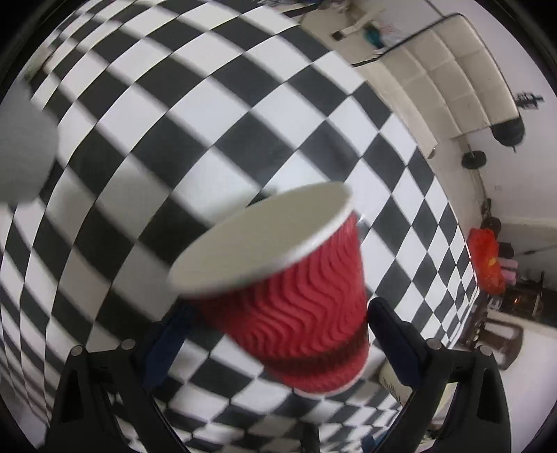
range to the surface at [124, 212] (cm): 11
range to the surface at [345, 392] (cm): 18
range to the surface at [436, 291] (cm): 22
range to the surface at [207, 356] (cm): 13
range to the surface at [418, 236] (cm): 19
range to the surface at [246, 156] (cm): 13
